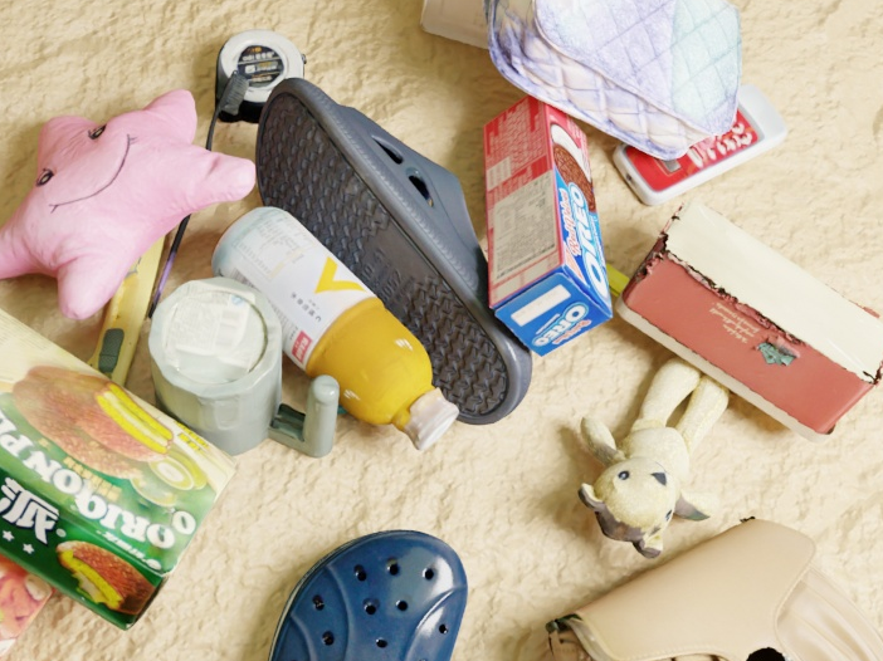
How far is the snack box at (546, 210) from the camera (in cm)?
75.9
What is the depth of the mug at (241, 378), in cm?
71.8
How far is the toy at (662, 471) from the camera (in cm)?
75.1
